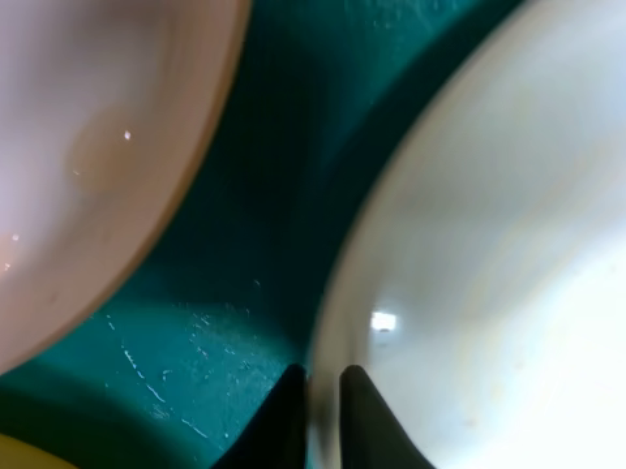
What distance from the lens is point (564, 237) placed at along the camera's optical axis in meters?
0.09

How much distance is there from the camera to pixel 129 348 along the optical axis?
0.10 meters

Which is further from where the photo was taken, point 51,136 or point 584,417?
point 584,417

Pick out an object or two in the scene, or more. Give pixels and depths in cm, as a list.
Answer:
- white plate (558,261): 9.5 cm
- teal tray floor (244,261): 9.3 cm

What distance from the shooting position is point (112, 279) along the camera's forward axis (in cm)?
6.7

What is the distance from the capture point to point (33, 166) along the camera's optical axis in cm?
7.7

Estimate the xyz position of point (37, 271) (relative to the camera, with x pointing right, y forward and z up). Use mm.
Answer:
(-52, 81, -7)

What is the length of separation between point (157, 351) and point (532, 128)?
0.10m

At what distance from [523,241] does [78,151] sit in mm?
91

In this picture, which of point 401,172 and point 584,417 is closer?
point 401,172

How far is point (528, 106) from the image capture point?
3.25 inches

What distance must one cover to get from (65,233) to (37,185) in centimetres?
1.0

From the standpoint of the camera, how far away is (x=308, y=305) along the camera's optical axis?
0.10 m

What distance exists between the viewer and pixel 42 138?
0.247 ft

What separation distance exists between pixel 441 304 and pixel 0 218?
9.1 cm

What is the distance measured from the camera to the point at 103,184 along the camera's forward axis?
0.253 feet

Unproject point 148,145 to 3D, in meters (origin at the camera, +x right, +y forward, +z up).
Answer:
(-0.028, 0.073, 0.015)

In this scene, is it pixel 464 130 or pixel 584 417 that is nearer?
pixel 464 130
